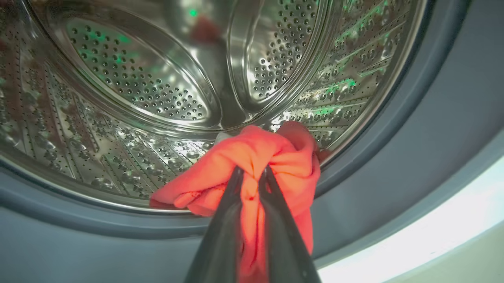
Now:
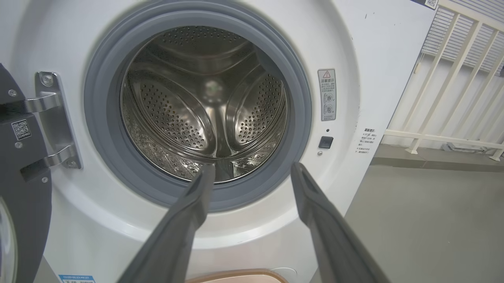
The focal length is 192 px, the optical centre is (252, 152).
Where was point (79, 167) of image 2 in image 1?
out of view
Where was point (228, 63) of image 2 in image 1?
out of view
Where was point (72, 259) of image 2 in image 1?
out of view
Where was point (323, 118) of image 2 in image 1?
out of view
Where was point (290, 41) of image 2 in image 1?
out of view
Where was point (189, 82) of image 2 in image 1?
[148, 5]
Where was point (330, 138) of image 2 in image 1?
out of view
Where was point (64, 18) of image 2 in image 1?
out of view
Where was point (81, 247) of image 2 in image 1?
out of view
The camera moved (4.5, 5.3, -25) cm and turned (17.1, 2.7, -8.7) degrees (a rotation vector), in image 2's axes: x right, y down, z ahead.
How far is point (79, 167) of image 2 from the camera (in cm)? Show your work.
Same point in image 1: out of view, so can't triangulate
Depth by eye ≈ 29.7 cm
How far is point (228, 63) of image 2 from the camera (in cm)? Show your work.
Same point in image 1: out of view, so can't triangulate
Depth by eye ≈ 60.1 cm
